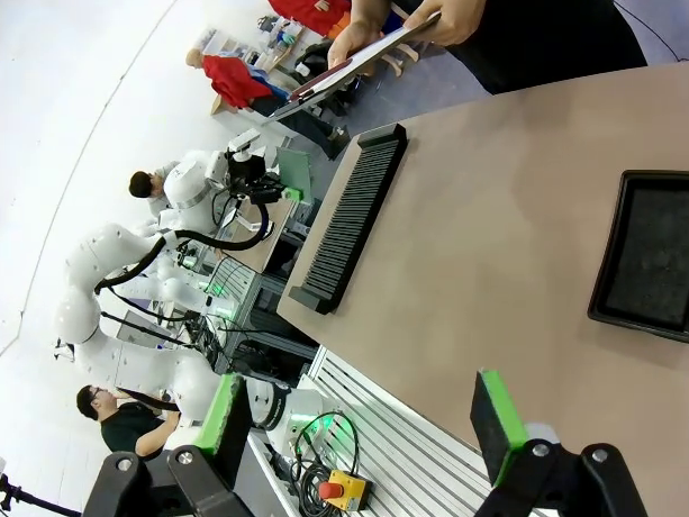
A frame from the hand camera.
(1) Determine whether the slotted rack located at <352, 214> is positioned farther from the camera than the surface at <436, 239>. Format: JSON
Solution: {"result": true}
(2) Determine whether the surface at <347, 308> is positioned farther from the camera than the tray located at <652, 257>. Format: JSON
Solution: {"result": true}
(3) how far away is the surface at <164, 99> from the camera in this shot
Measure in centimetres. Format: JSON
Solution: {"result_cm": 452.4}
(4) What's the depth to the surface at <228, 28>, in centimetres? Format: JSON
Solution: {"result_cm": 463.6}
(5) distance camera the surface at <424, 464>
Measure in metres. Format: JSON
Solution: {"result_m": 0.698}
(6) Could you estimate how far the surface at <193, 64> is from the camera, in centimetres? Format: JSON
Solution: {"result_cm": 313.3}
